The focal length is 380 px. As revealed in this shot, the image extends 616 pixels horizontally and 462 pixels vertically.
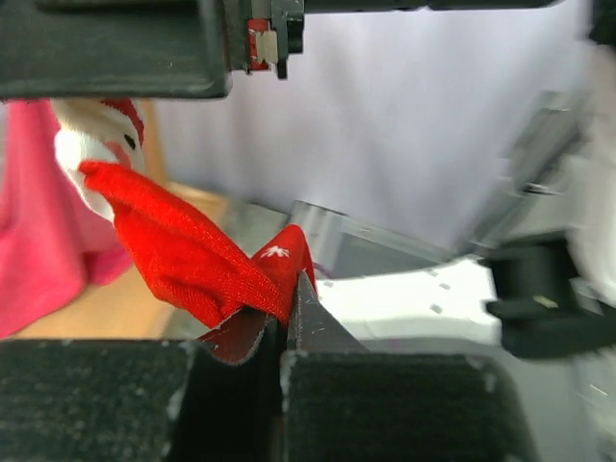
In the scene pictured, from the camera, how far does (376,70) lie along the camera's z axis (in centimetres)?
48.5

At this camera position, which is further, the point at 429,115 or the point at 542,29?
the point at 429,115

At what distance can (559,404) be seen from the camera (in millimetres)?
537

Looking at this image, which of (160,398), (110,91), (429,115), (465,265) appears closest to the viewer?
(160,398)

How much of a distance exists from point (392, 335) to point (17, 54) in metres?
0.330

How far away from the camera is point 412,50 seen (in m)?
0.458

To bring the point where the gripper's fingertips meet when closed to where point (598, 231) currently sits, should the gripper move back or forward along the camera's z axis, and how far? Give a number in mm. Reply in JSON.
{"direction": "forward", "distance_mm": 83}

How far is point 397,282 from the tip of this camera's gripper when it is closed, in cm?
22.3

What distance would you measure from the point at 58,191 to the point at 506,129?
0.558 meters

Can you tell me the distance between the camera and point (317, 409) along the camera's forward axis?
0.099ft

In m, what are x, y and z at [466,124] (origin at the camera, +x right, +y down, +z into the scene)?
(0.217, -0.148, 0.509)

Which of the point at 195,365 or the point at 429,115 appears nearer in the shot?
the point at 195,365

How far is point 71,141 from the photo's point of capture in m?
0.112

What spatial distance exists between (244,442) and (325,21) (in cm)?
49.5

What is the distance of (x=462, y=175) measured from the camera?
0.565m

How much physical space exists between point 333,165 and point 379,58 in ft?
0.603

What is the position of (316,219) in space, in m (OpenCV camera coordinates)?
(0.017, -0.024, 0.670)

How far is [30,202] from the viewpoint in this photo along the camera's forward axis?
15.81 inches

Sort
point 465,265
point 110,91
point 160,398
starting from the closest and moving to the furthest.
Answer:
point 160,398 → point 110,91 → point 465,265

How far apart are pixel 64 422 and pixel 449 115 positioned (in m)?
0.550

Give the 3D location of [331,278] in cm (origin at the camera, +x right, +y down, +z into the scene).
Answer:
(4.0, 7.2, 60.0)

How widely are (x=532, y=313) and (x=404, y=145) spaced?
0.335m

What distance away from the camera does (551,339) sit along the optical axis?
10.99 inches

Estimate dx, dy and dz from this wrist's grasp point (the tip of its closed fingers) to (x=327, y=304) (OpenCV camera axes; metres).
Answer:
(0.026, 0.051, 0.215)

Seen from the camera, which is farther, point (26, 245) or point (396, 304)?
point (26, 245)

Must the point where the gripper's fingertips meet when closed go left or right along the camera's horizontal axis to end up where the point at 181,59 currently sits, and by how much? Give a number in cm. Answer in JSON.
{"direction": "left", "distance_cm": 2.7}

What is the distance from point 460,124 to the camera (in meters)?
0.511
